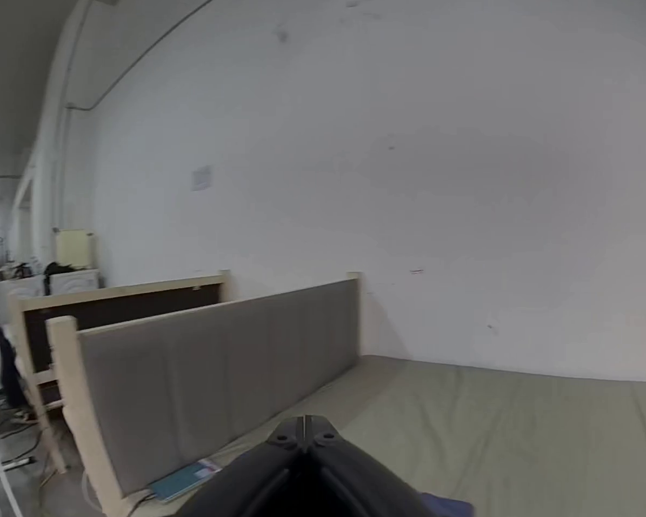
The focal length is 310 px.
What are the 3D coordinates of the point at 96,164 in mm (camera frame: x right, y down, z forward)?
(-2743, -1255, 3024)

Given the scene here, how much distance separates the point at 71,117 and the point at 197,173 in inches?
126.61

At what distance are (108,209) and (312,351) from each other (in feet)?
10.02

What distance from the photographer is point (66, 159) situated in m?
3.07

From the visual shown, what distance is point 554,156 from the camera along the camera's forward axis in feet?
3.16

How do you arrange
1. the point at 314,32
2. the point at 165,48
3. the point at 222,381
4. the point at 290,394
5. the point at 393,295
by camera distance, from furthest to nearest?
1. the point at 165,48
2. the point at 314,32
3. the point at 393,295
4. the point at 290,394
5. the point at 222,381

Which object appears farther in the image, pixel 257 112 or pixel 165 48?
pixel 165 48

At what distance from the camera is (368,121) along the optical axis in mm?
1353

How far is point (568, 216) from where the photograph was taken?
95.0cm

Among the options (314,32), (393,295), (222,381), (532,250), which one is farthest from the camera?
(314,32)

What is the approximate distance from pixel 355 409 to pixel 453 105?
124.5 centimetres

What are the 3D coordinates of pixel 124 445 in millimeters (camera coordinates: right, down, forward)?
(-374, 346, 424)

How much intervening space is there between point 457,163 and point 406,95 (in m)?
0.39

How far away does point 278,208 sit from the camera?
1.63 meters

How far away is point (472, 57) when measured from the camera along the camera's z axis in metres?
1.09

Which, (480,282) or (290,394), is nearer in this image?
(290,394)

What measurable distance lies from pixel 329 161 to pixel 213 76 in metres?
1.23

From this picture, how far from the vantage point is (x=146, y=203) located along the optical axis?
2.34 meters

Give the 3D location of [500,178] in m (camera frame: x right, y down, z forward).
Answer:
(0.707, -0.333, 1.085)

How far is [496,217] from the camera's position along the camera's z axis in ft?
3.62

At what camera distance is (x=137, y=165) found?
2435 millimetres

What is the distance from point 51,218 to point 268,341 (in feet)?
13.13
